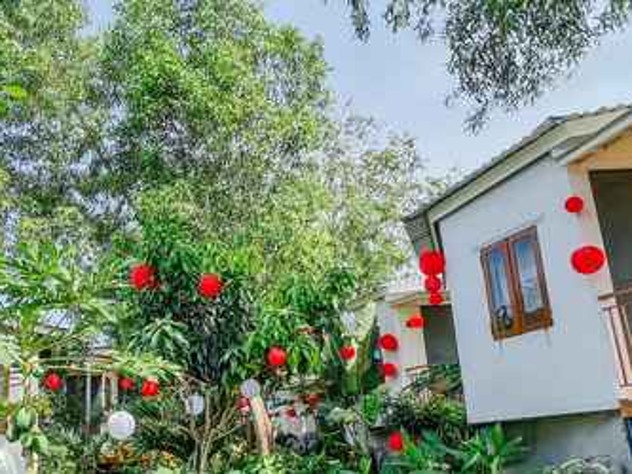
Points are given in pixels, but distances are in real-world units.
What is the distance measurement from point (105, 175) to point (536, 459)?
10.7 metres

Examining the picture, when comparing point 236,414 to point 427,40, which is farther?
point 236,414

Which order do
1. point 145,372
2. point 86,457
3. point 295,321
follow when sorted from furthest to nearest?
point 86,457, point 295,321, point 145,372

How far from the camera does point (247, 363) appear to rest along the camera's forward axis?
10310 mm

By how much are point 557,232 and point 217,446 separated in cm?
605

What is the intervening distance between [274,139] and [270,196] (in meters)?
1.22

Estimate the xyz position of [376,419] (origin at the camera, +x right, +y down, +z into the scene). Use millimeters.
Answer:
(971, 3058, 12321)

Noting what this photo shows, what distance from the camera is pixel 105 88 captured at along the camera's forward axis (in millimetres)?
16492

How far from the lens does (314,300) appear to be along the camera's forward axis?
11.4 m

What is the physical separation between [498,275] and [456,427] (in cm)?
341

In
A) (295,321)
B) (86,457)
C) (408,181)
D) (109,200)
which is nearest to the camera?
(295,321)

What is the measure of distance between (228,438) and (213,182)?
591 centimetres

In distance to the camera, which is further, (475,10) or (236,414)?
(236,414)

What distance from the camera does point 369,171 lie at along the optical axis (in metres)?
21.5

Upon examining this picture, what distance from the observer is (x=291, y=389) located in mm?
11866

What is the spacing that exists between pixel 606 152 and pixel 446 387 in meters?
5.79

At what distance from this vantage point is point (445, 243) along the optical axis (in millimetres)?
11116

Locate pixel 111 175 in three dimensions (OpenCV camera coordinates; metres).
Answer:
(-4.62, -1.39, 15.81)

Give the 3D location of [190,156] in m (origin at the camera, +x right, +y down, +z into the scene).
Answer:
(-2.70, -1.73, 15.28)

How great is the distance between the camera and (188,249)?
10446 mm

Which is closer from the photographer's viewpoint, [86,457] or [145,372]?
[145,372]

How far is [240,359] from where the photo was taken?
33.8 ft

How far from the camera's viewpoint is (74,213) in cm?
1505
